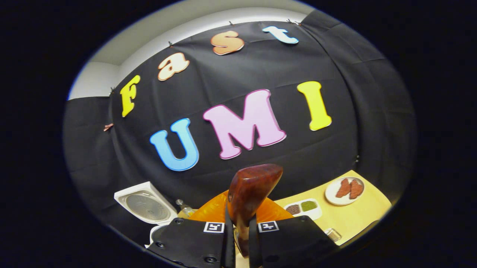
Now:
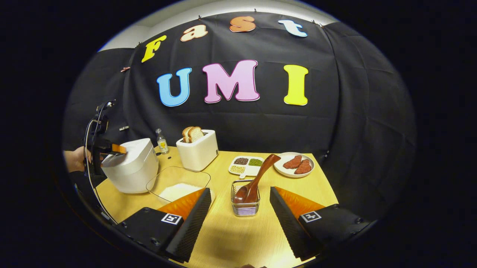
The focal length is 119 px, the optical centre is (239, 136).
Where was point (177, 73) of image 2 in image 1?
[172, 128]
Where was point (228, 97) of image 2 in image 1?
[249, 146]
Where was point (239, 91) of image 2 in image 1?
[261, 135]
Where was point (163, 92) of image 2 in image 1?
[164, 155]
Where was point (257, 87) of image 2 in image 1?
[280, 123]
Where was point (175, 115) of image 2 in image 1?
[190, 179]
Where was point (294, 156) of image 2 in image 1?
[341, 182]
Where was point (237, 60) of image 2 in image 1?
[244, 94]
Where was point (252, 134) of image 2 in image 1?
[290, 176]
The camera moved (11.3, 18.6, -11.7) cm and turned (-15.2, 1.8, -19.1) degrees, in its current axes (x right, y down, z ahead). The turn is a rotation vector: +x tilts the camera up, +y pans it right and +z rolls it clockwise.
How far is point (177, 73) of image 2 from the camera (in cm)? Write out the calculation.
Match in image 1: (172, 128)
Lens distortion: too large to triangulate
Estimated depth ≈ 65.0 cm
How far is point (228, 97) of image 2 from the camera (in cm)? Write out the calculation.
Match in image 1: (249, 146)
Lens distortion: too large to triangulate
Estimated depth ≈ 70.9 cm
